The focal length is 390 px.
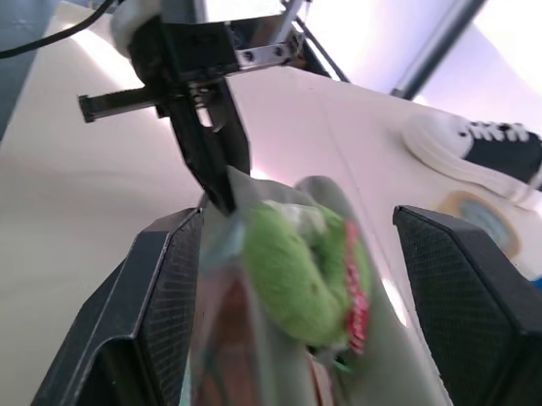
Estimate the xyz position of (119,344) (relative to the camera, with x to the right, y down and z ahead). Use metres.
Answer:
(-0.022, 0.021, 0.056)

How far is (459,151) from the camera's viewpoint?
2.011 feet

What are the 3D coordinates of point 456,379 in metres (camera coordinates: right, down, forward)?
(0.035, 0.033, 0.073)

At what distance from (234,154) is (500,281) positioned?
6.75 inches

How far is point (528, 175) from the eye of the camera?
2.022ft

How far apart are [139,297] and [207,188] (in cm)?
15.6

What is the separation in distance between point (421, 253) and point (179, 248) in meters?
0.054

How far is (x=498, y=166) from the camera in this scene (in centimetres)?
63.8

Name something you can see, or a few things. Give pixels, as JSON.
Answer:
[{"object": "keychain", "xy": [296, 272]}]

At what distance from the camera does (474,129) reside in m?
0.641

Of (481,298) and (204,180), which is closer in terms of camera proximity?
(481,298)

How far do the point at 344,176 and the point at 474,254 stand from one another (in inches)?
17.33

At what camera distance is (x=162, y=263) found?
0.225 feet

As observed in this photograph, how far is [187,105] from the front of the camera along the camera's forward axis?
20.2 cm

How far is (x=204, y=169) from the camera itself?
0.685 ft

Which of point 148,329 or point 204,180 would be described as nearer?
point 148,329

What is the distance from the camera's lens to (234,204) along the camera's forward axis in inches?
8.39

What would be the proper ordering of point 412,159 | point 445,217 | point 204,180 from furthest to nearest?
1. point 412,159
2. point 204,180
3. point 445,217
